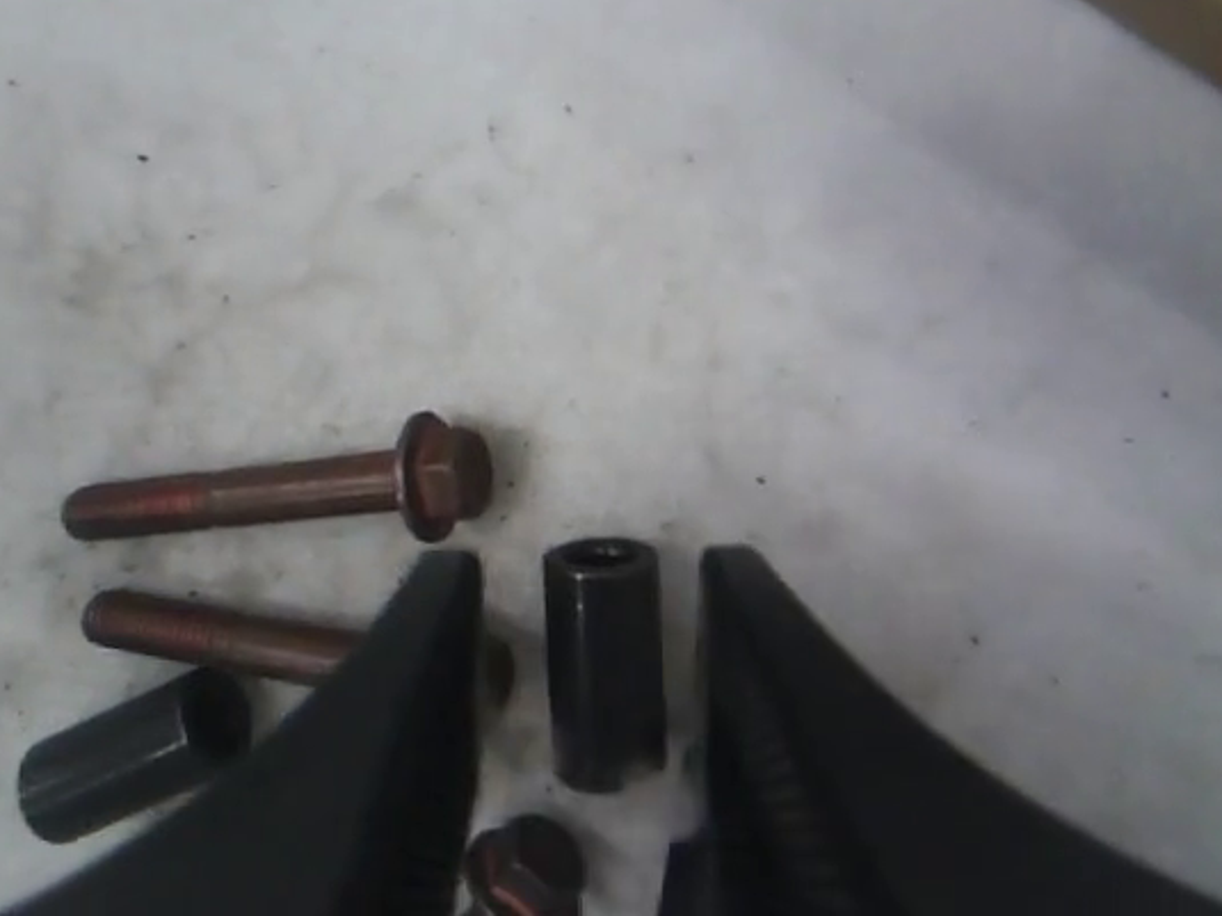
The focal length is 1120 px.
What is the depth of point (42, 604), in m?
0.198
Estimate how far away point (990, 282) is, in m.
0.165
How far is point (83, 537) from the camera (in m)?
0.191
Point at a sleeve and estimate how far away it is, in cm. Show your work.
Position in the image: (606, 677)
Endpoints: (599, 540), (611, 791)
Size in the image = √((611 − 599)² + (791 − 540)²) = 251 px
True size ≈ 3.6 cm
Depth = focal length × true size / size in the image = 1120 × 3.6 / 251 = 16.1 cm
